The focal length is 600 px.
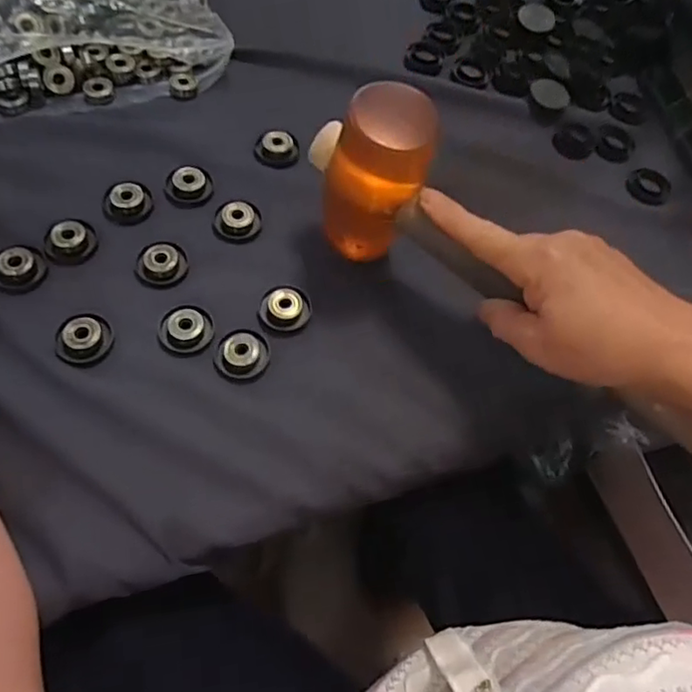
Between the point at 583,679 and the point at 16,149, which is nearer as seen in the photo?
the point at 583,679

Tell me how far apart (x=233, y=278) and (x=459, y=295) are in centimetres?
15.0

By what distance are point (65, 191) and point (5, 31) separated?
0.147 metres

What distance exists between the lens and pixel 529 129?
0.498m

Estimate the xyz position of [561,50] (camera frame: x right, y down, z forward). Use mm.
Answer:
(191, -262, 535)

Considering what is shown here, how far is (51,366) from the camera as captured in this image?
0.355 m

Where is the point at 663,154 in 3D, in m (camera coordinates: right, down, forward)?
(0.262, -0.158, 0.499)

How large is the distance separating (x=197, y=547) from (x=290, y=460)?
68 millimetres

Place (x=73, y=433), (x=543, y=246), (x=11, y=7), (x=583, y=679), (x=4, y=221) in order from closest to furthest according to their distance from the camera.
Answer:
(x=583, y=679) → (x=543, y=246) → (x=73, y=433) → (x=4, y=221) → (x=11, y=7)

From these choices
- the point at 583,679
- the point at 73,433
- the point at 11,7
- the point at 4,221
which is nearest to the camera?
the point at 583,679

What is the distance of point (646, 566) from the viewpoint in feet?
2.352

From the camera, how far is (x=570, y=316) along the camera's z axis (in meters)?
0.294

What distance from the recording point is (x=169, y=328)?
370 mm

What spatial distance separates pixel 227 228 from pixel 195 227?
23 mm

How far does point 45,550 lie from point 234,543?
9.3cm

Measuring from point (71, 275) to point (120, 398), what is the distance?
100 millimetres

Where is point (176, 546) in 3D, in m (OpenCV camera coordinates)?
(-0.088, 0.104, 0.312)

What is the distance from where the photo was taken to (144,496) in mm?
323

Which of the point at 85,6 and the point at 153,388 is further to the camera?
the point at 85,6

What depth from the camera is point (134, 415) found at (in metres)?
0.349

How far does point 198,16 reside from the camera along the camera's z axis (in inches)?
19.84

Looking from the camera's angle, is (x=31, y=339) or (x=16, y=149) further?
(x=16, y=149)

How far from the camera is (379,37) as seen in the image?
0.520m
